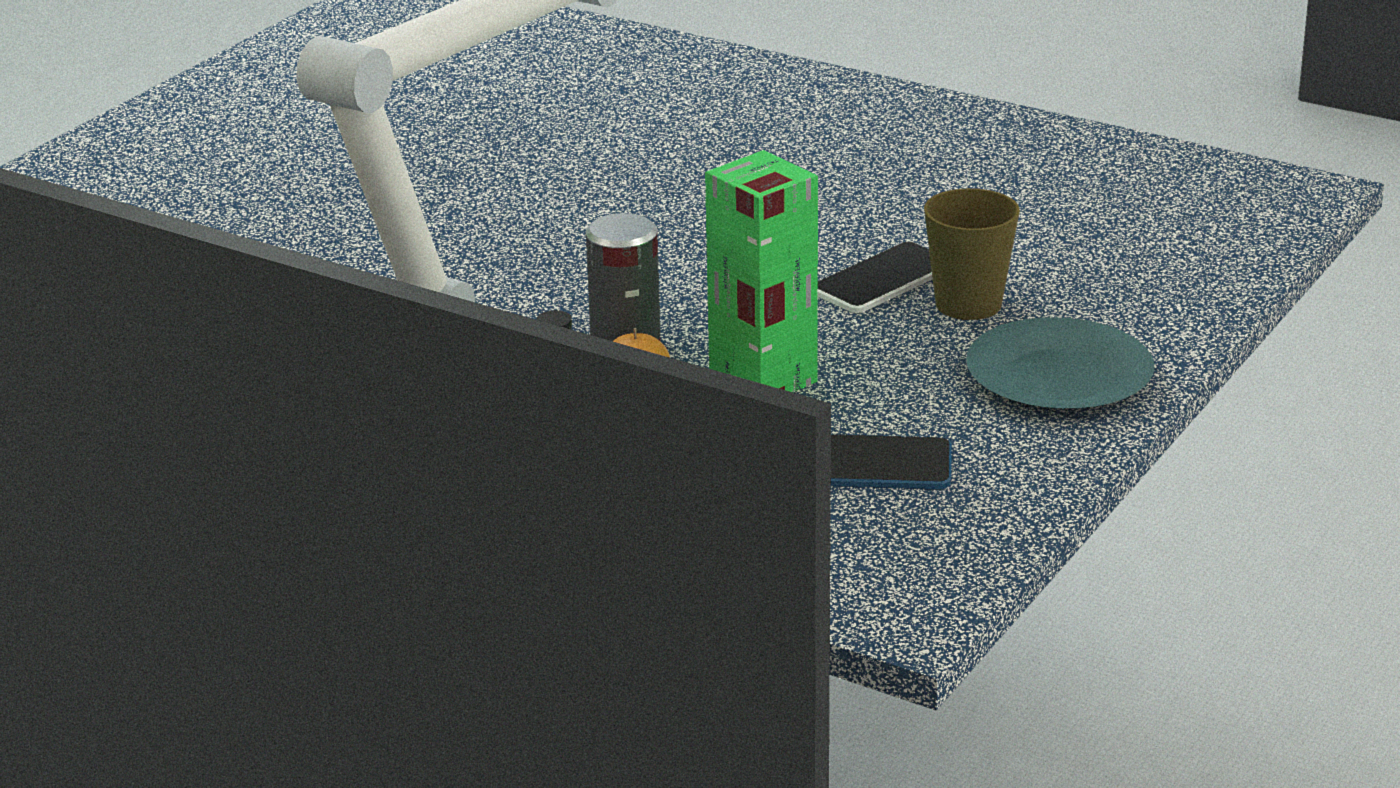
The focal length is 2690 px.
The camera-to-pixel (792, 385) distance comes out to 2.44 m.
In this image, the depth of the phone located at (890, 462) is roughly 2.32 m.
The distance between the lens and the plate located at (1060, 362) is 2.47 m.
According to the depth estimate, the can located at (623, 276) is 2.46 m from the camera.
